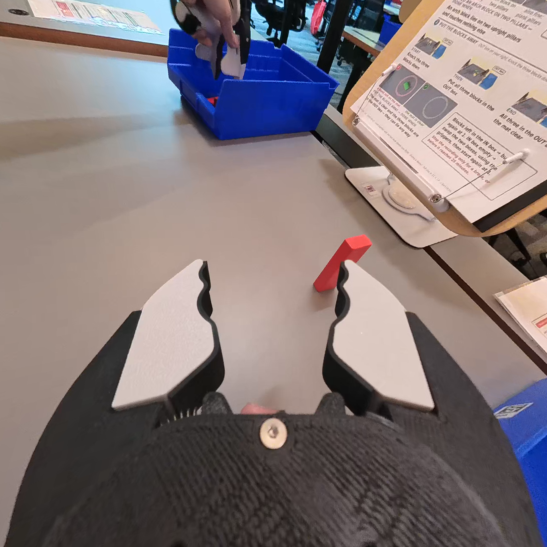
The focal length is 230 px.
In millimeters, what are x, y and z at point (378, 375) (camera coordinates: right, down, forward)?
(30, 29, 66)

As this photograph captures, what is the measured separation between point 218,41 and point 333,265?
0.487 m

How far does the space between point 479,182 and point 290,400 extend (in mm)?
340

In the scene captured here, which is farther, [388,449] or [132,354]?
[132,354]

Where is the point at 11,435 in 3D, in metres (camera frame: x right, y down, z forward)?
(-0.191, 0.118, 0.167)

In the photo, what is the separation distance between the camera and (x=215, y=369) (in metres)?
0.072

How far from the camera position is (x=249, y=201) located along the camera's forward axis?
372 mm

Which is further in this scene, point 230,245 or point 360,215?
point 360,215

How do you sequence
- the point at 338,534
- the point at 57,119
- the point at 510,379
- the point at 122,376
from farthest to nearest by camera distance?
the point at 57,119
the point at 510,379
the point at 122,376
the point at 338,534

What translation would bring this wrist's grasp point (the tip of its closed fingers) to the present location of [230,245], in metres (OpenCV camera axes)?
(-0.058, -0.031, 0.168)

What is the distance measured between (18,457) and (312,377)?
23.5 centimetres

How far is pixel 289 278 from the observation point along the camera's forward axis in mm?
306

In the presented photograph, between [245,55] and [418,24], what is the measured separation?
0.958 ft

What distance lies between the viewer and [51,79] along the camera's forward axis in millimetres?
429

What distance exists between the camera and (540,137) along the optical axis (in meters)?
0.255

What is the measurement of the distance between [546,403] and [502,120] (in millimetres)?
310

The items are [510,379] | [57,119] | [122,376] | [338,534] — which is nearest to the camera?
[338,534]

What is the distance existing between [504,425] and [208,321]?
0.272m

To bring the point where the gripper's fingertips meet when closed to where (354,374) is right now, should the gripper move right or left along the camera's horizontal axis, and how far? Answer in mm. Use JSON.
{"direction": "right", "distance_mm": 23}

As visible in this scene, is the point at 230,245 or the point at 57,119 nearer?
the point at 230,245

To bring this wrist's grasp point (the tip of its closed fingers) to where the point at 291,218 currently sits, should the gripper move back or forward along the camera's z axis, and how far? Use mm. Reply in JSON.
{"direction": "forward", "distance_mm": 229}

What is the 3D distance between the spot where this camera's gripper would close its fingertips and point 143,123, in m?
0.453

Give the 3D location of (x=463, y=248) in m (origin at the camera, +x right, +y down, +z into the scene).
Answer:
(0.365, -0.048, 0.440)

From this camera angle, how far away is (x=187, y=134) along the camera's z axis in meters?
0.436

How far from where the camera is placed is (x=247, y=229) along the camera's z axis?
0.336 meters

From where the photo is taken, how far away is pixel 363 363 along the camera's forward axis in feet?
0.227

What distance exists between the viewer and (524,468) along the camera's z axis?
23.6 cm
